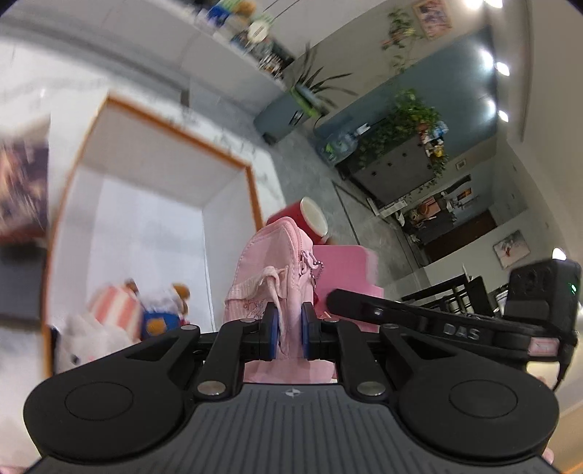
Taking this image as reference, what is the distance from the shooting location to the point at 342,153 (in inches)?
87.00

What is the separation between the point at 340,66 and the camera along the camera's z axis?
5.372 feet

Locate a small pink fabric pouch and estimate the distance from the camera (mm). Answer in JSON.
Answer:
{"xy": [270, 263], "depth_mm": 160}

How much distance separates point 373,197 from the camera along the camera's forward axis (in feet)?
9.784

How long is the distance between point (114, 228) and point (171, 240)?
0.240 feet

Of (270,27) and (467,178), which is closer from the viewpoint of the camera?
(270,27)

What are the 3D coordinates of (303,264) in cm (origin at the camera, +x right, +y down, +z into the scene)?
(0.6, 1.1, 15.4)

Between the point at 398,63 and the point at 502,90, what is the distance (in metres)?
1.279

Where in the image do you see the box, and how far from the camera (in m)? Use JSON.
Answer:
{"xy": [164, 149], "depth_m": 0.270}

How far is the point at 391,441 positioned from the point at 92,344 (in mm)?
179

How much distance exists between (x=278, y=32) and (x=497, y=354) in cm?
184.6

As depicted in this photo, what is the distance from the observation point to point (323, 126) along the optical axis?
2156mm

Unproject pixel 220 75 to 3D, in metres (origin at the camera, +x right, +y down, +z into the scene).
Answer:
(-0.408, -0.956, 1.303)

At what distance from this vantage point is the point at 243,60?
49.46 inches

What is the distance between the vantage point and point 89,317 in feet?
0.483

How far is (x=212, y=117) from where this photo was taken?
1.261 metres

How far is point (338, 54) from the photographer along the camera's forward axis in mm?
1540

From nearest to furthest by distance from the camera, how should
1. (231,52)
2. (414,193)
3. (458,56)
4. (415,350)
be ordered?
(415,350), (231,52), (458,56), (414,193)

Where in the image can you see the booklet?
(343, 270)

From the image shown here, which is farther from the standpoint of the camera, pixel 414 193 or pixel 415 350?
pixel 414 193
